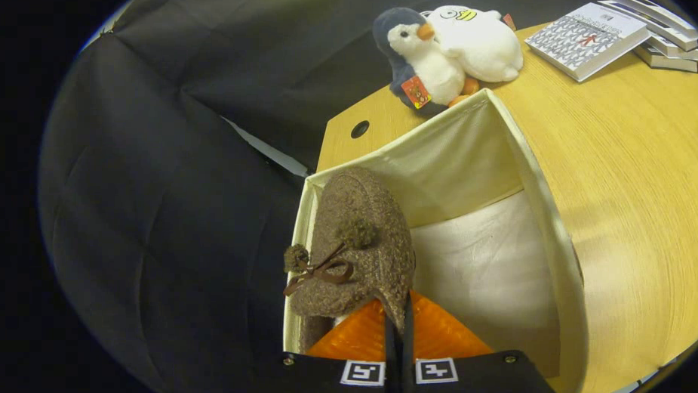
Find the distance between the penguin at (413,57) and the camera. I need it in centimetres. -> 31.1 centimetres
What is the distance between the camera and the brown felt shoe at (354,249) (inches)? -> 5.6 inches
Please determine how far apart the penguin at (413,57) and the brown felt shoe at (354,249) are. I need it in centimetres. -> 33.7 centimetres
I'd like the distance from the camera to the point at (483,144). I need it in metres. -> 0.173 metres
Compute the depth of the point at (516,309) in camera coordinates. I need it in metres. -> 0.190 metres
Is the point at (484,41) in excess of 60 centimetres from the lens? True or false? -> false
